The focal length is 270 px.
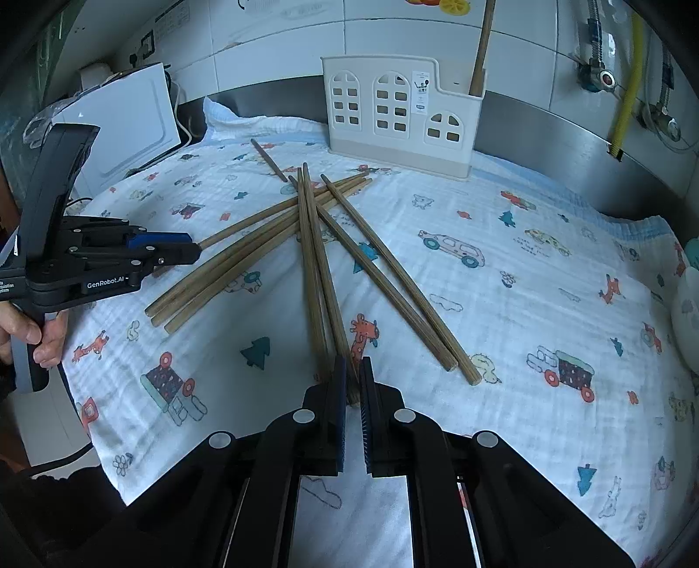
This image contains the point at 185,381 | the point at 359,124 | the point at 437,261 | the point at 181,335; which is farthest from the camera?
the point at 359,124

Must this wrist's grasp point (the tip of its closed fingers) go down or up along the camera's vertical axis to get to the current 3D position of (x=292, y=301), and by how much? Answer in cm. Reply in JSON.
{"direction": "up", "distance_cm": 3.4}

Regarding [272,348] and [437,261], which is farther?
[437,261]

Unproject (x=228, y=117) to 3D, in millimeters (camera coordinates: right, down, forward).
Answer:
(-248, -373, 425)

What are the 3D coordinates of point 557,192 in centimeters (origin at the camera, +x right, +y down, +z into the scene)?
(30.3, -15.1, 28.0)

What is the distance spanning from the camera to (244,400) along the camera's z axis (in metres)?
0.122

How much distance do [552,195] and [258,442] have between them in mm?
417

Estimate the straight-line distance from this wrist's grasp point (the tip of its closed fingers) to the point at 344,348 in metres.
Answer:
0.013

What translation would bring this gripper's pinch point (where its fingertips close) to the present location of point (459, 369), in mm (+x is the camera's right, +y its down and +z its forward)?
(57, 2, 1)

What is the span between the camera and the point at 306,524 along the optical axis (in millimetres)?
83

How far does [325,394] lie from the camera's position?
0.302 feet

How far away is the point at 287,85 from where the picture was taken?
0.369 meters

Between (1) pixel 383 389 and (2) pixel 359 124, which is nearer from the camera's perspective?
(1) pixel 383 389

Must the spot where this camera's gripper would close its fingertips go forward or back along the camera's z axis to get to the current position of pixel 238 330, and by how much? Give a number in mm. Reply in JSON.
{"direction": "forward", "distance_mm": 21}

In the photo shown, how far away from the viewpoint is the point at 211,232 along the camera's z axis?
221mm

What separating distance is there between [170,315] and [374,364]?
14.1 cm

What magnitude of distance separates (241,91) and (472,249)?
55.0 centimetres

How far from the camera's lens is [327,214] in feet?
0.703

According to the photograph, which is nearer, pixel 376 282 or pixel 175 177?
pixel 376 282

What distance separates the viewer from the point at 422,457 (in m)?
0.062

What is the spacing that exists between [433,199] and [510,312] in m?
0.140

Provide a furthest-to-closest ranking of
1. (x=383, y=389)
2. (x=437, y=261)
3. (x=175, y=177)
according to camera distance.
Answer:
(x=175, y=177)
(x=437, y=261)
(x=383, y=389)

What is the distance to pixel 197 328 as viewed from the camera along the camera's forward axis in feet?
0.496

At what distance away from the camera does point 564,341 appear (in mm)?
134

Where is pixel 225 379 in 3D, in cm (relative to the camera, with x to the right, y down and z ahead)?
(-6.6, 4.4, 12.9)

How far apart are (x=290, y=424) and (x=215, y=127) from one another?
63.0 centimetres

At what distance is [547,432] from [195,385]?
7.58 inches
